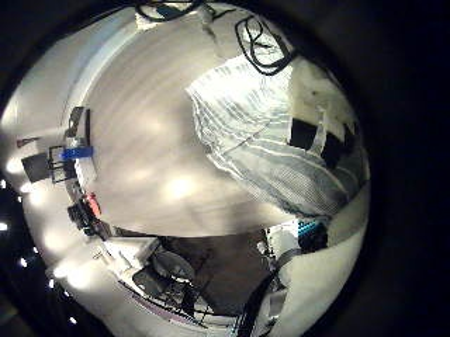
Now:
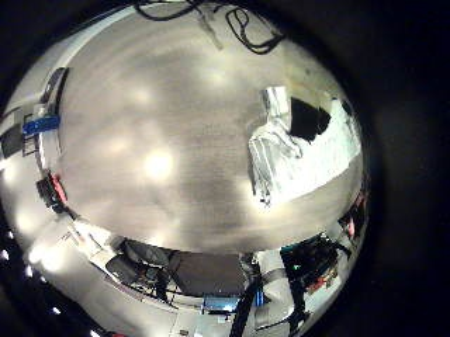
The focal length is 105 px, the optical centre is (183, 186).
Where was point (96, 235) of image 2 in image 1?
[126, 252]
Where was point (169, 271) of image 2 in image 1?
[197, 287]
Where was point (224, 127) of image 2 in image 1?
[192, 133]
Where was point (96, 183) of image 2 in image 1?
[126, 190]
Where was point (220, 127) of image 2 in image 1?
[190, 133]
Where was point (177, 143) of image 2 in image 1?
[171, 150]
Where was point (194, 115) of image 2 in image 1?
[176, 132]
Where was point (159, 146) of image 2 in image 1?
[161, 155]
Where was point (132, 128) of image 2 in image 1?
[146, 148]
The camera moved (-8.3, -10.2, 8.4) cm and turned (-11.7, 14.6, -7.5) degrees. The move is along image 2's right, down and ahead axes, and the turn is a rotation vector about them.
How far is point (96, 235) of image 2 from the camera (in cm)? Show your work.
In image 1: (126, 252)
Lens distortion: too large to triangulate
Estimated depth ≈ 126.6 cm
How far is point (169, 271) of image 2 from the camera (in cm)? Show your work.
In image 1: (197, 287)
Lens distortion: too large to triangulate
Estimated depth ≈ 192.7 cm
